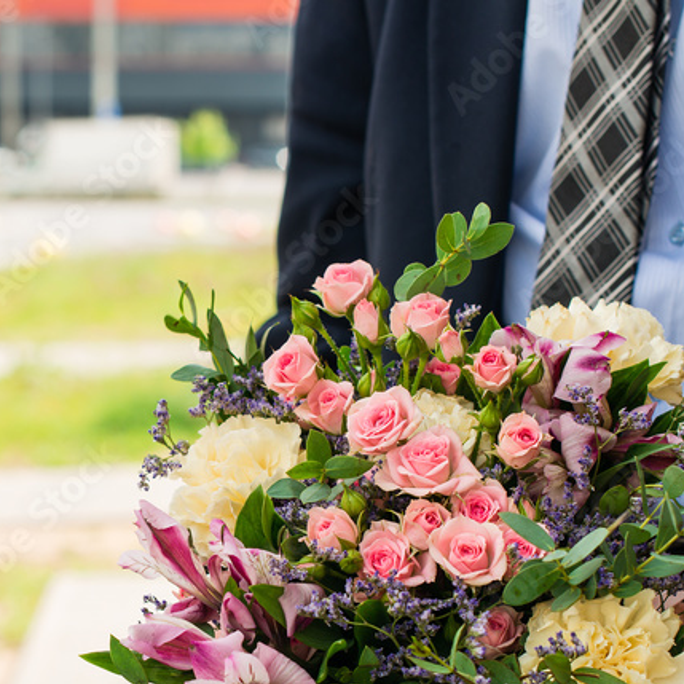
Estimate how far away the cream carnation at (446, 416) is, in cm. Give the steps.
Endpoints: (412, 400), (477, 432)
Real size ≈ 6.6 cm
Size in pixels = sqrt((477 - 412)^2 + (432 - 400)^2) = 72 px
Focal length ≈ 1400 px
Depth = focal length * real size / size in pixels = 1400 * 6.6 / 72 = 128.3 cm
